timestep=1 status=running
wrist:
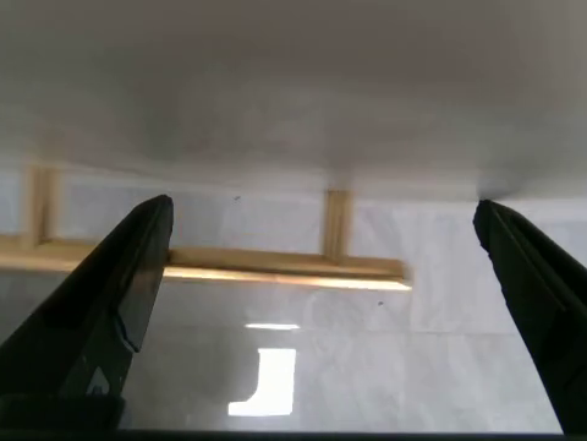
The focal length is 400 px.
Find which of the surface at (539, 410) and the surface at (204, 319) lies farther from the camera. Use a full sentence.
In terms of distance to the camera, between the surface at (539, 410) and the surface at (204, 319) the larger belongs to the surface at (539, 410).
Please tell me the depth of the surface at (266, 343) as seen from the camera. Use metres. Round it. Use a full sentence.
Relative to the camera, the surface at (266, 343) sits at a depth of 0.55 metres.
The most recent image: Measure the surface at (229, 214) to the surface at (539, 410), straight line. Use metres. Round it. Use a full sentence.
As the crow flies, the surface at (229, 214) to the surface at (539, 410) is 0.63 metres.
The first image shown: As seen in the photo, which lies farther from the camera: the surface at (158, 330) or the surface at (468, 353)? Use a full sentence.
Comparing the surface at (158, 330) with the surface at (468, 353), the object at greater depth is the surface at (468, 353).
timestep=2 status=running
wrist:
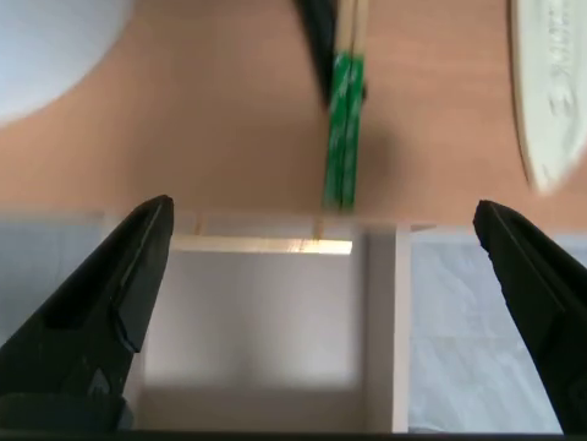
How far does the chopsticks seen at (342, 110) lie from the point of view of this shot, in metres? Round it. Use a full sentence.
The distance from the camera to the chopsticks seen at (342, 110) is 0.20 metres.
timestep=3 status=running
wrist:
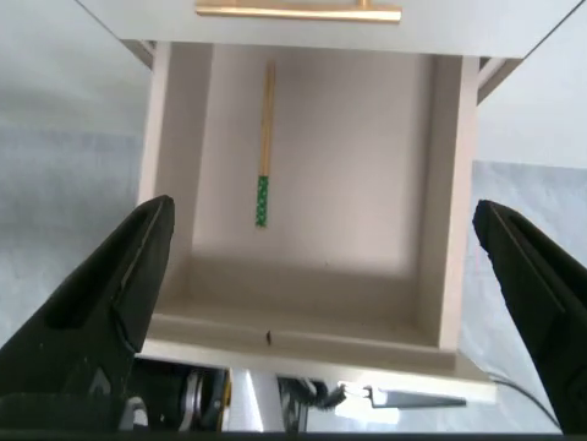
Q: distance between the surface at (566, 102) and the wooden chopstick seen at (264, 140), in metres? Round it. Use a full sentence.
Going straight from the surface at (566, 102) to the wooden chopstick seen at (264, 140) covers 0.41 metres.
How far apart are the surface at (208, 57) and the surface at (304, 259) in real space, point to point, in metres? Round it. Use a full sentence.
The distance from the surface at (208, 57) to the surface at (304, 259) is 0.31 metres.
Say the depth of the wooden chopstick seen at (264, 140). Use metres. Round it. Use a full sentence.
Along the camera's viewing axis, the wooden chopstick seen at (264, 140) is 0.58 metres out.
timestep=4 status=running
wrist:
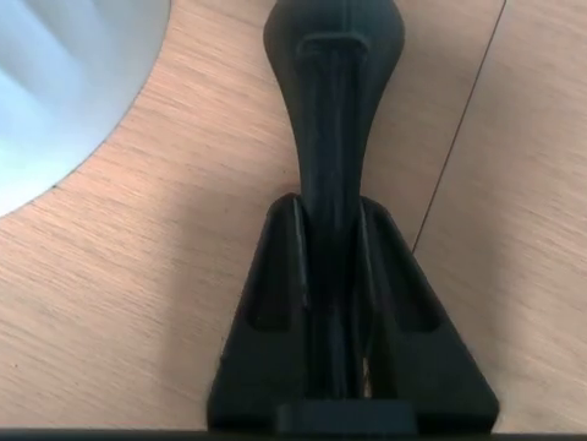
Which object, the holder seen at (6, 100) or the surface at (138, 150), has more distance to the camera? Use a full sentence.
Measured from the camera, the farther of the holder seen at (6, 100) and the surface at (138, 150) is the surface at (138, 150).
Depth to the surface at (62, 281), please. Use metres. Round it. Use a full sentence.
The range from the camera to the surface at (62, 281) is 0.13 metres.
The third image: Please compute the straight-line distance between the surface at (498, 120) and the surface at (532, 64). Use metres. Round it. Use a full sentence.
The real-world distance between the surface at (498, 120) and the surface at (532, 64) is approximately 0.19 metres.
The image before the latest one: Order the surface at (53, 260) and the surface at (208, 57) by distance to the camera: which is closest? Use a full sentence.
Of the surface at (53, 260) and the surface at (208, 57), the one in front from the camera's view is the surface at (208, 57).
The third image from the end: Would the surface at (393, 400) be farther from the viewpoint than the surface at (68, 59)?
yes
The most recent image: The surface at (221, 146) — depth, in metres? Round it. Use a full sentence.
The camera sees the surface at (221, 146) at a depth of 0.14 metres.
